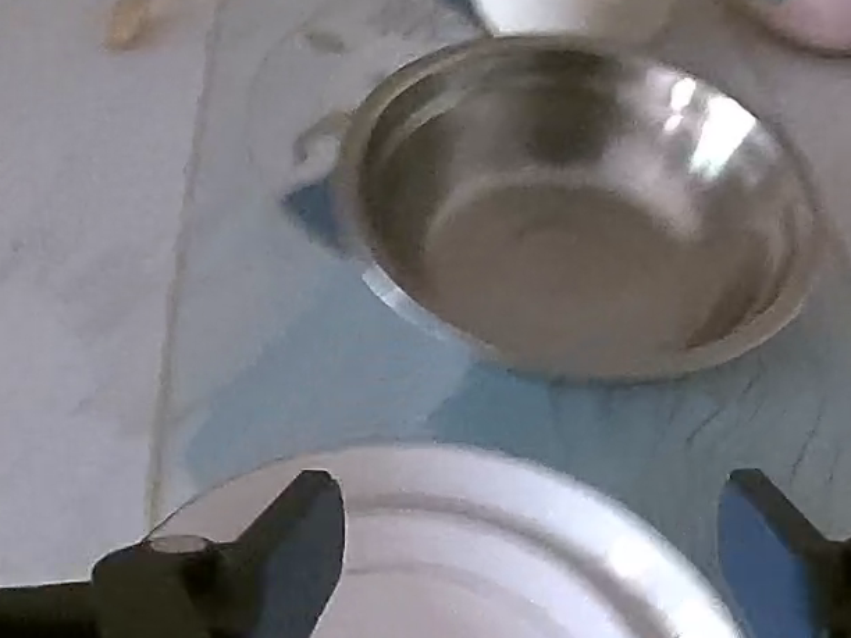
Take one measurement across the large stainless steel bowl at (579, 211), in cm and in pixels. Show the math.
Physical size ~ 18.6 cm
Edge pixels: (342, 149), (813, 277)
Apparent size = sqrt((813 - 342)**2 + (277 - 149)**2) = 488 px
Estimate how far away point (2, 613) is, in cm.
8.3
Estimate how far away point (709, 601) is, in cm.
30.0
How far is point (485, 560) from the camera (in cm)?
31.7
